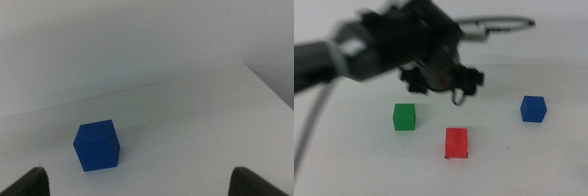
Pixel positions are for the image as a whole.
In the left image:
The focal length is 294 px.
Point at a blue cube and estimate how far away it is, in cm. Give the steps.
Position in the image: (95, 145)
Edge pixels: (92, 123), (100, 168)
Apparent size = sqrt((100 - 92)**2 + (168 - 123)**2) = 46 px
True size ~ 6.7 cm
Depth = focal length * true size / apparent size = 294 * 6.7 / 46 = 42.8 cm
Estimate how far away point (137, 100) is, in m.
0.591
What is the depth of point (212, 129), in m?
0.449
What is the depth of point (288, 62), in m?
0.620
